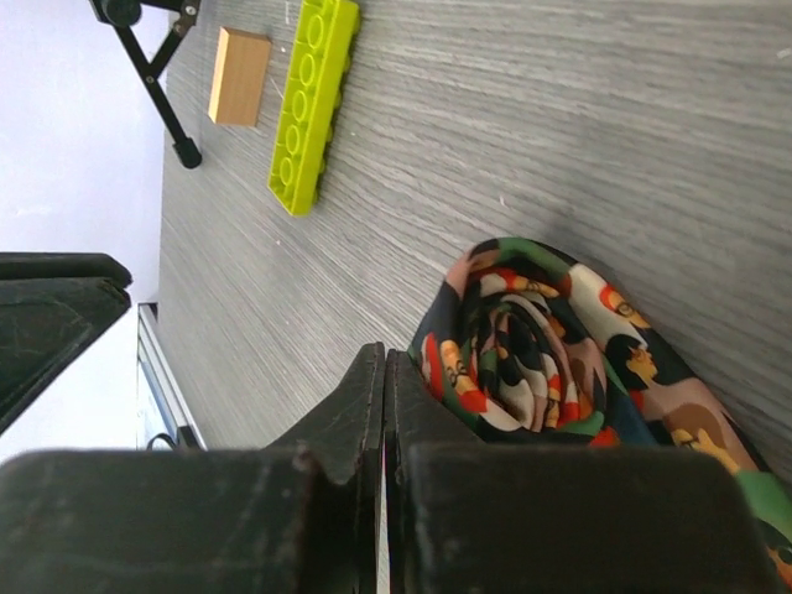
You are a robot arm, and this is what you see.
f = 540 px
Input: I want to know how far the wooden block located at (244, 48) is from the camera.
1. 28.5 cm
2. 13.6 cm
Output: 1
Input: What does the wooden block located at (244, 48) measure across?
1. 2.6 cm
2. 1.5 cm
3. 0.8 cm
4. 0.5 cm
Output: 1
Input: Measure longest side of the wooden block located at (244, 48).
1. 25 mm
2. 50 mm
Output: 2
